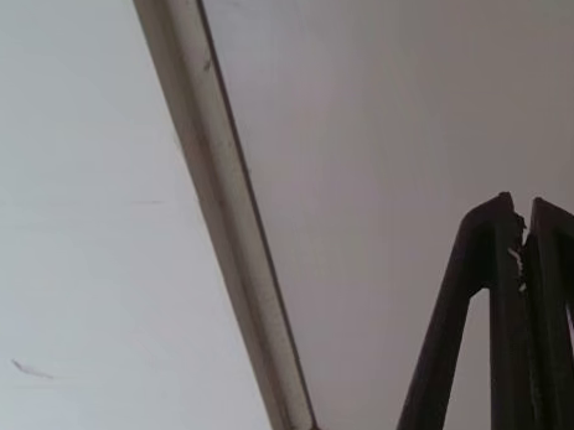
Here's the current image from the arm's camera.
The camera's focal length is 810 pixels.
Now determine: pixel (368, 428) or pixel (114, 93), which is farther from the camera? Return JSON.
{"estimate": "pixel (368, 428)"}
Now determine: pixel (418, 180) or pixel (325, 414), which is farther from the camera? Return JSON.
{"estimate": "pixel (325, 414)"}
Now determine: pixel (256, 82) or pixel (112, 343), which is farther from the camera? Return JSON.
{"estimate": "pixel (112, 343)"}
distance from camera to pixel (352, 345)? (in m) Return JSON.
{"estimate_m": 0.770}
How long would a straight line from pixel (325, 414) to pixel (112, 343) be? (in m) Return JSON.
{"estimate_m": 0.225}
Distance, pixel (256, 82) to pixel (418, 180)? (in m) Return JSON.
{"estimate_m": 0.144}
